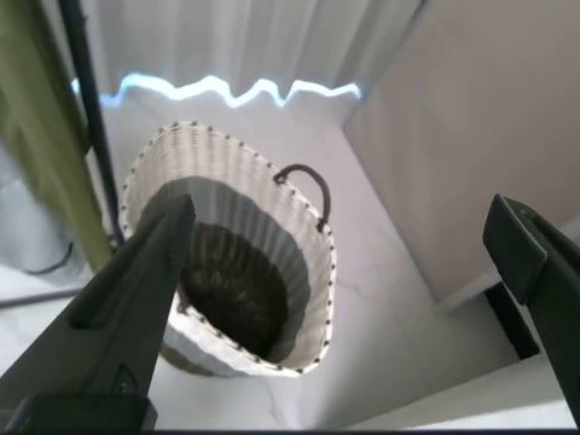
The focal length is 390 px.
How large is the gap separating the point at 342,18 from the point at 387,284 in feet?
3.071

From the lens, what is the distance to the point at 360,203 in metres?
1.401

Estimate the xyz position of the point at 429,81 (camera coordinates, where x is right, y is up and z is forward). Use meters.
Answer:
(0.441, 0.429, 1.204)

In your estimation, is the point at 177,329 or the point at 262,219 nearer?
the point at 177,329

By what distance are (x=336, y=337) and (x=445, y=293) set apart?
0.395 m

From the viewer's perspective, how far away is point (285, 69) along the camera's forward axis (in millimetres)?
1467

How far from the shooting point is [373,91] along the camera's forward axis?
143.0 cm

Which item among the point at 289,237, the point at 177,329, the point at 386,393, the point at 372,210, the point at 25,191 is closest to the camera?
the point at 25,191

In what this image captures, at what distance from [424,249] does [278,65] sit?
85.4 centimetres

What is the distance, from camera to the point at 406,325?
1208 millimetres

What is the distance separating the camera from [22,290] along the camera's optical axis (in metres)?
0.978

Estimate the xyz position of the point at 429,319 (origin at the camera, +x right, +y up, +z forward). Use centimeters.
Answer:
(45.3, -33.0, 124.0)

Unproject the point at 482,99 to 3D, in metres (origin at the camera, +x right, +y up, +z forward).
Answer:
(0.535, 0.327, 1.049)

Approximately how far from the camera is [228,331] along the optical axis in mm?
1045

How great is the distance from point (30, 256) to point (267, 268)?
1.766ft

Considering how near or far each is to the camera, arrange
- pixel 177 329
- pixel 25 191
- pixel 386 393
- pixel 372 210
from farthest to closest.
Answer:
pixel 372 210 → pixel 386 393 → pixel 177 329 → pixel 25 191

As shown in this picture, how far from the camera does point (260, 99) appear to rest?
1517 mm

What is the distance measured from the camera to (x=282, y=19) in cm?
129.9

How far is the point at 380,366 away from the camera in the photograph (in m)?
1.117

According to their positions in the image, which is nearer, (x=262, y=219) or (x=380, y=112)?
(x=262, y=219)

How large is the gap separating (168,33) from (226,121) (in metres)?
0.332

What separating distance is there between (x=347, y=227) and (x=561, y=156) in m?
0.660

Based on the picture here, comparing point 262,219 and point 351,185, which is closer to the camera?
point 262,219
